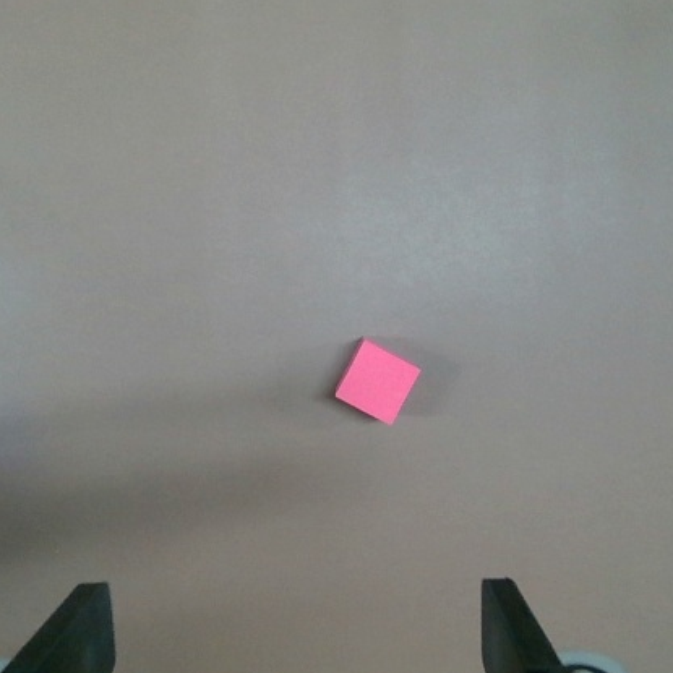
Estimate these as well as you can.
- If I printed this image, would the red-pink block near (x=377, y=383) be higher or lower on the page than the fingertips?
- Higher
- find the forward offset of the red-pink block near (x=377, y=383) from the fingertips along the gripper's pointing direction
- 16.6 inches
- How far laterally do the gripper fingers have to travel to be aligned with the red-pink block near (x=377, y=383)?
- Right 2.0 inches
